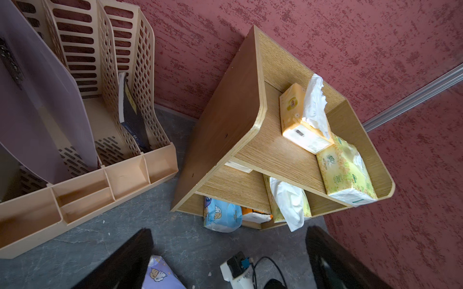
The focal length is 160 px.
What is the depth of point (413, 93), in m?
0.643
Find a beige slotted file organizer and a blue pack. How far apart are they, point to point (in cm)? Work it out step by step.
Beige slotted file organizer: at (37, 216), depth: about 30.0 cm
Blue pack: at (222, 213), depth: about 46.4 cm
Offset in the image plane: about 34.1 cm
Depth offset = 46.4 - 30.0 = 16.4 cm
Distance = sqrt(offset in the image plane^2 + depth offset^2) = sqrt(34.1^2 + 16.4^2) = 37.8 cm
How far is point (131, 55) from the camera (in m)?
0.451
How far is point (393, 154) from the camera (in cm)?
67.5
